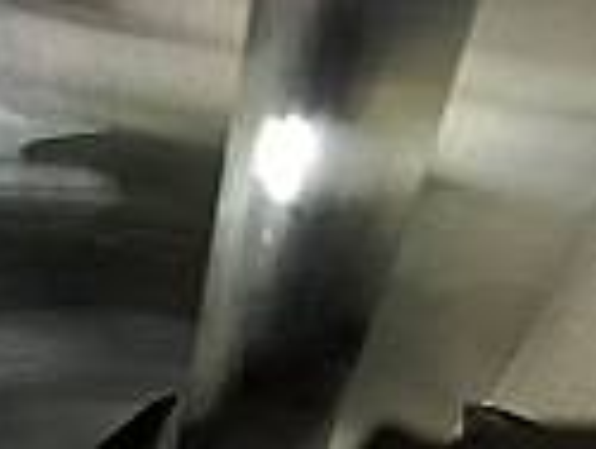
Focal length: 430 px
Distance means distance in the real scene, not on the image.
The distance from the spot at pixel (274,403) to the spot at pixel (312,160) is 62 mm.
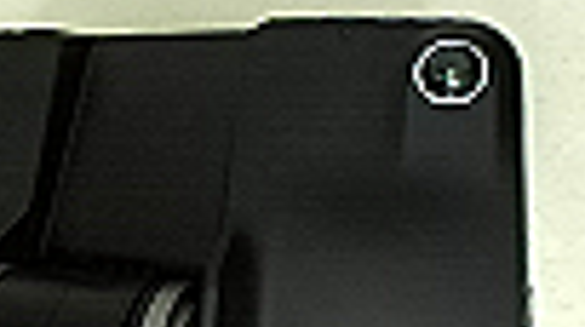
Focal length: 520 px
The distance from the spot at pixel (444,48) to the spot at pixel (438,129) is 64 mm.
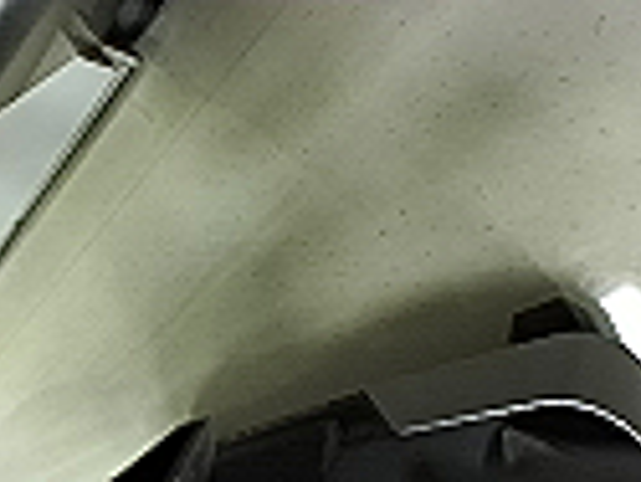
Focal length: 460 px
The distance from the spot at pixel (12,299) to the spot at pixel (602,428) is 1134 mm.
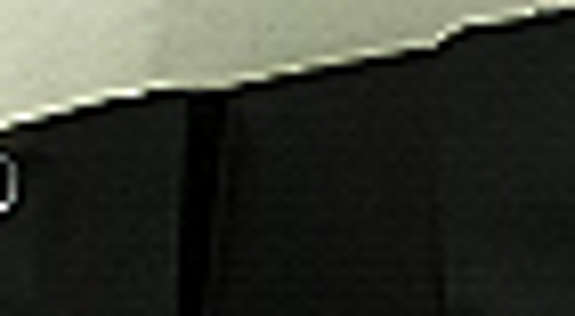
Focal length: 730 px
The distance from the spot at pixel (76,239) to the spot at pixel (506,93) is 335 mm.
